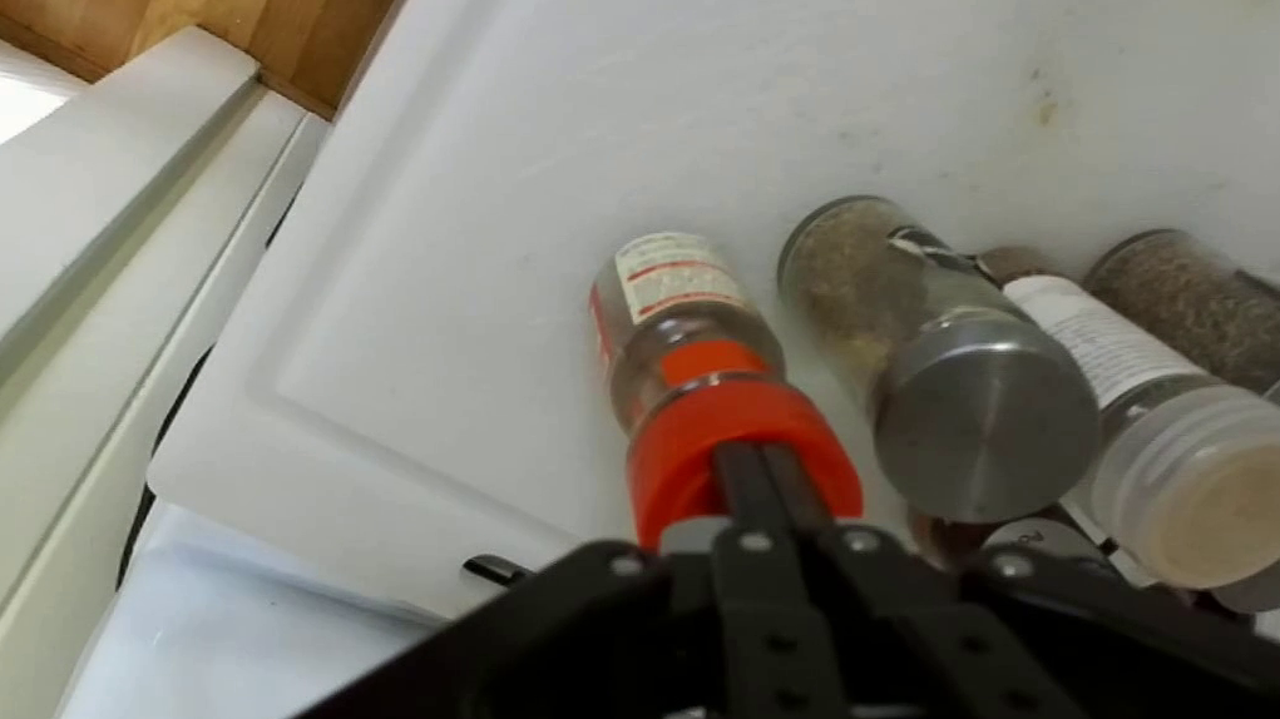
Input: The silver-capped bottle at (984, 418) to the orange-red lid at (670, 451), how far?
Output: That's roughly 6.8 centimetres.
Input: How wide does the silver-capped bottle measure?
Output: The silver-capped bottle: about 3.9 centimetres.
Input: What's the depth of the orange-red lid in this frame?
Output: It's roughly 16.9 centimetres from the lens.
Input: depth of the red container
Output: Its depth is about 21.4 centimetres.
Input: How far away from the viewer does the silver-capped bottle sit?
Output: About 18.7 centimetres.
